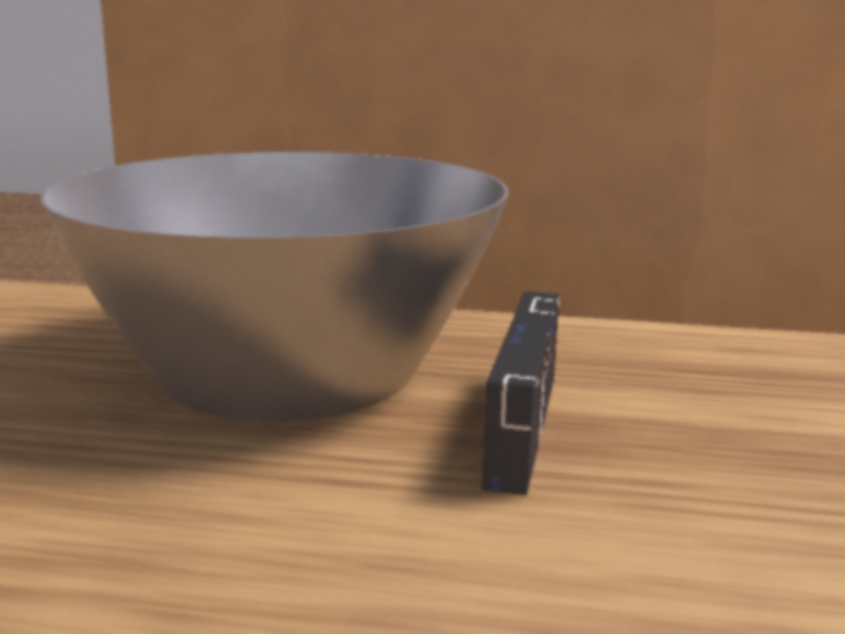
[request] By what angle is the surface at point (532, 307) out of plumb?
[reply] 90°
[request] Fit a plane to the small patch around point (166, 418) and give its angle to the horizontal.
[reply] 0°
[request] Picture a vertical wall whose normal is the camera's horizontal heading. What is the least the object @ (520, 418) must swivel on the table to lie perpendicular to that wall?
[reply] 12°
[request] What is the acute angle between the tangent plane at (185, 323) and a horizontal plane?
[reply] 65°
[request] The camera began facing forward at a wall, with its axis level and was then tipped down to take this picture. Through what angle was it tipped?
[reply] 18°
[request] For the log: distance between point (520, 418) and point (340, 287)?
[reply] 0.089 metres
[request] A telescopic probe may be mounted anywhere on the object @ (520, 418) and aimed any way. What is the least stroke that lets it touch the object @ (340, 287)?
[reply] 0.026 metres
